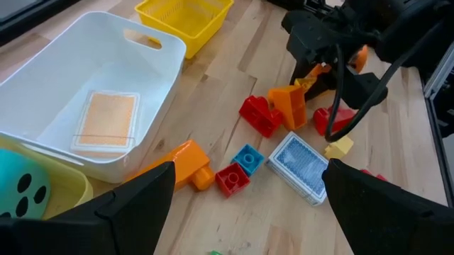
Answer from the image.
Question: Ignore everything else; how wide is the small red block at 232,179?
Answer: Something like 0.036 meters.

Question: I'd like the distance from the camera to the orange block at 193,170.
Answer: 0.269 meters.

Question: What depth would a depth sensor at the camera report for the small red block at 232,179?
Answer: 0.291 meters, roughly.

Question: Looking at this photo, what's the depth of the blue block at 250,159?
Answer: Approximately 0.306 meters.

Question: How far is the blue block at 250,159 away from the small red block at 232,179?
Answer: Straight line: 0.037 meters.

